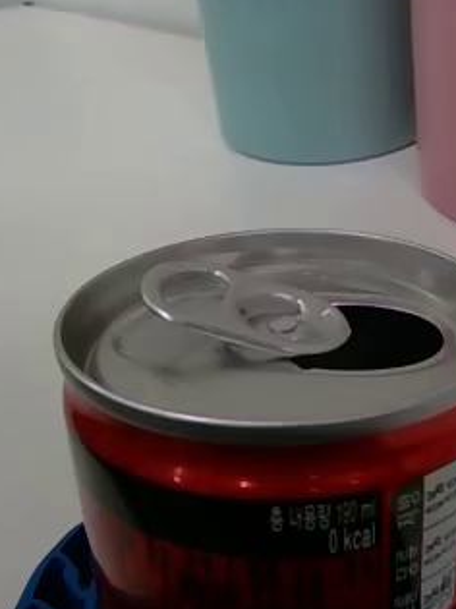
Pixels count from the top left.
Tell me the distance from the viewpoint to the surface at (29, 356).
34.0 centimetres
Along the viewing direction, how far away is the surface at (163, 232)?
41.6 centimetres
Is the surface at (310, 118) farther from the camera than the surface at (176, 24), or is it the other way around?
The surface at (176, 24)
